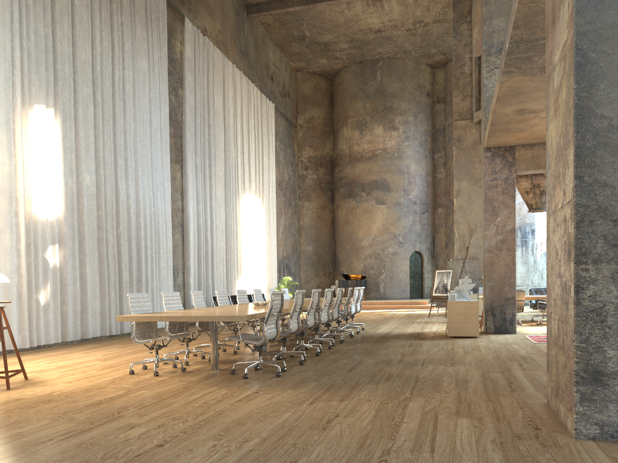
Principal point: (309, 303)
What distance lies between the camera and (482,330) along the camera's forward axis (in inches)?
472

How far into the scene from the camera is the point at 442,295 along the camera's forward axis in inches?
644

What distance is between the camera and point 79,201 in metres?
10.6

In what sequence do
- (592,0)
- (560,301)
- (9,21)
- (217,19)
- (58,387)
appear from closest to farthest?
(592,0) → (560,301) → (58,387) → (9,21) → (217,19)

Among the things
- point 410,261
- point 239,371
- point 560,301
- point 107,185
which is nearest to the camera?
point 560,301

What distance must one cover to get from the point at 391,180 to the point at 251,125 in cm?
790

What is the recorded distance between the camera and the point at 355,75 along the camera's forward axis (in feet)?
82.6

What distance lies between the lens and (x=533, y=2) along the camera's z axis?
5268mm

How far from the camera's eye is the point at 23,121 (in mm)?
9235

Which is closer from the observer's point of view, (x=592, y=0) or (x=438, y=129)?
(x=592, y=0)

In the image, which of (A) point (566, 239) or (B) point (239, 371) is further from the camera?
(B) point (239, 371)

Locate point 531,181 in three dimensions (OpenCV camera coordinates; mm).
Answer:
(7922, -4317, 18842)

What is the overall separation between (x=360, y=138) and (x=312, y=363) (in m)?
19.9

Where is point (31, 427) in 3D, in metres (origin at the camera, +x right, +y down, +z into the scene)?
(-2.19, 0.98, 4.18)

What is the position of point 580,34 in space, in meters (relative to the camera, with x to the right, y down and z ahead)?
(1.80, -1.79, 3.52)

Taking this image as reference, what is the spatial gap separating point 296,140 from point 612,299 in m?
23.8

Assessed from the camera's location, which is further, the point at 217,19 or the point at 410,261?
the point at 410,261

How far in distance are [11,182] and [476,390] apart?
321 inches

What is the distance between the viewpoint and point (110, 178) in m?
11.6

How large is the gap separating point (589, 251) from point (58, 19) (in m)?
10.6

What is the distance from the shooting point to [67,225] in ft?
33.4

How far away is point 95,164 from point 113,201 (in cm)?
87

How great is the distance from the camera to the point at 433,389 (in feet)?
17.7
